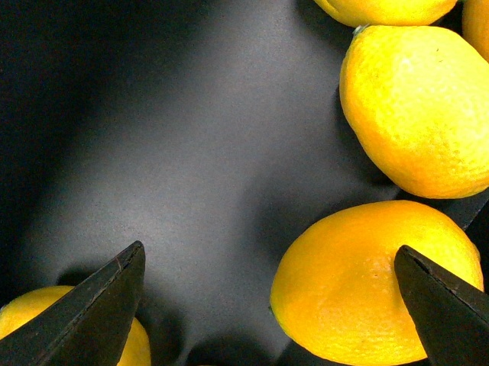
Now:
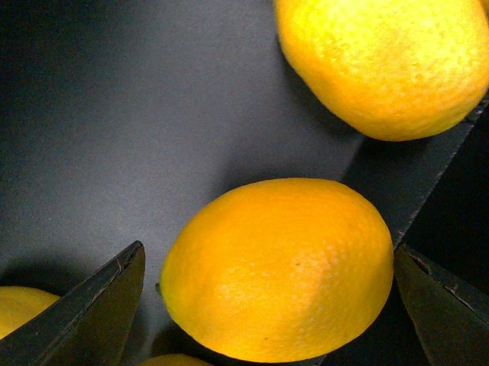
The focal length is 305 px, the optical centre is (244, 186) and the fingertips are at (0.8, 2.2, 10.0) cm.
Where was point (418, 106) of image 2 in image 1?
[452, 174]
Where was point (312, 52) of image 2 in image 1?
[372, 117]
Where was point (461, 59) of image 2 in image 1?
out of view
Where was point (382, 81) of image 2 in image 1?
[426, 150]
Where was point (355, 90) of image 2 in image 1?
[402, 153]
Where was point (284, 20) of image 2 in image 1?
[352, 89]
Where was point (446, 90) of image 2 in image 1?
[477, 166]
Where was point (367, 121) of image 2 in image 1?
[406, 178]
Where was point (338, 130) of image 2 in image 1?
[377, 180]
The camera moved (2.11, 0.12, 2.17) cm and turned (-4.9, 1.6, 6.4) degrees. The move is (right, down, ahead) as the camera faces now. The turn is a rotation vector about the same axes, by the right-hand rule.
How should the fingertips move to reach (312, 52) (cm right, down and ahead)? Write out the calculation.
In image 1: (372, 117)
Lens distortion: small
With the camera's turn undone = (372, 117) rotated by (4.9, -1.6, -6.4) degrees = (355, 76)
Disparity in x = 355 − 312 = 43 px
Pixels from centre = 355 − 244 = 111 px
Depth = (focal length × move right − pixels from centre × move ahead) ÷ disparity = (305 × 2.11 − 111 × 2.17) ÷ 43 = (643.55 − 240.87) ÷ 43 = 402.68 ÷ 43 = 9.4 cm
Right of the camera = (x − centre x) × depth ÷ focal length = (312 − 244) × 9.4 ÷ 305 = 2.1 cm
Down from the camera = (y − centre y) × depth ÷ focal length = (52 − 186) × 9.4 ÷ 305 = -4.1 cm
Offset = (right, down, depth) − fingertips = (2.1, -4.1, 9.4) − (0.8, 2.2, 10.0) = (1.3, -6.3, -0.6) cm
Between the fingers? no
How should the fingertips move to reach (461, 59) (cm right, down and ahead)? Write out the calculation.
In image 1: out of view, so can't triangulate
Depth ≈ 8.6 cm
Right of the camera = (x − centre x) × depth ÷ focal length = (461 − 244) × 8.6 ÷ 305 = 6.1 cm
Down from the camera = (y − centre y) × depth ÷ focal length = (59 − 186) × 8.6 ÷ 305 = -3.6 cm
Offset = (right, down, depth) − fingertips = (6.1, -3.6, 8.6) − (0.8, 2.2, 10.0) = (5.3, -5.8, -1.4) cm
Between the fingers? no
